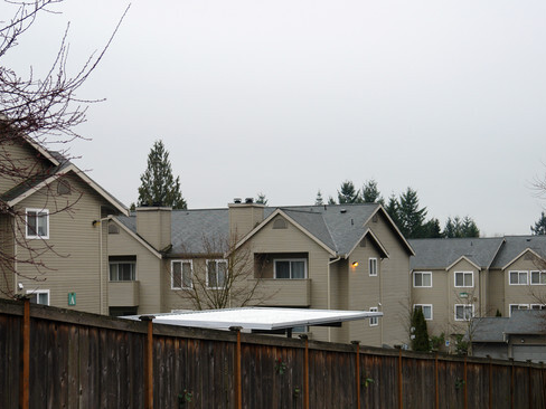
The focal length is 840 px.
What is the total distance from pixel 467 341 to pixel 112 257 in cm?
2419

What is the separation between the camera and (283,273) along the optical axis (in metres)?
43.9

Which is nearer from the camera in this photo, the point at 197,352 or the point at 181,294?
the point at 197,352

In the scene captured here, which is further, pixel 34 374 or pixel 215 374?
pixel 215 374

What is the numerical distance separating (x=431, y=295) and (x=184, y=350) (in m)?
61.8

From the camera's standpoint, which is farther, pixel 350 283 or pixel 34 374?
pixel 350 283

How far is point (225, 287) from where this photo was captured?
131 ft

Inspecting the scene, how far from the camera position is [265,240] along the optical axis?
142 feet

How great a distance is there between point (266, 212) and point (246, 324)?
34833 millimetres

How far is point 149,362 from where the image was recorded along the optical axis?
29.2ft

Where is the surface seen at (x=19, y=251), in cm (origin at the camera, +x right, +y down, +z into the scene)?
(-826, 155, 2752)

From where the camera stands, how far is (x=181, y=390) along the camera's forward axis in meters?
9.53

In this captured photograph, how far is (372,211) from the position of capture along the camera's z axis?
153ft

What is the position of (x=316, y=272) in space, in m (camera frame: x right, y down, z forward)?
(2.18, 3.43, 42.53)

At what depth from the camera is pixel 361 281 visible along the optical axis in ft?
148

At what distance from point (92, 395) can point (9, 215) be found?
8.19ft

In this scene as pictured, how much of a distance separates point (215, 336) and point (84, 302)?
2106 cm

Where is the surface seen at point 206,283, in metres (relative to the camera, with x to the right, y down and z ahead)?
(-3.42, 4.06, 43.22)

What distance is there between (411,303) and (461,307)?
12.4 m

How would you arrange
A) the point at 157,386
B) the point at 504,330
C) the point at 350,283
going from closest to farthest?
the point at 157,386 < the point at 350,283 < the point at 504,330

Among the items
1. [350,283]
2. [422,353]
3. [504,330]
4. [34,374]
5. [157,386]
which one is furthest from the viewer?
[504,330]

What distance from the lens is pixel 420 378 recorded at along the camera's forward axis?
16.0 m

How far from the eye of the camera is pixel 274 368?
37.2 ft
